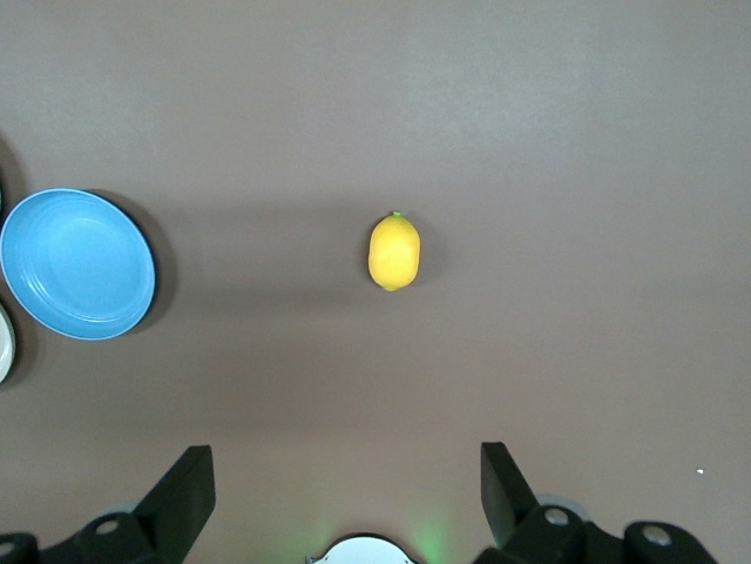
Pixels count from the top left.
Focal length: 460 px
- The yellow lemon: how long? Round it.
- I'd put the yellow lemon at 9 cm.
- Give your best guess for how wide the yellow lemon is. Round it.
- Just about 6 cm.
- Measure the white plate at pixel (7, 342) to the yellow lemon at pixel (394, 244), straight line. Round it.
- approx 55 cm
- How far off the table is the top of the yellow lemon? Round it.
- Its top is 6 cm up.
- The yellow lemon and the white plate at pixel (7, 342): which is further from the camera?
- The white plate, I'd say.
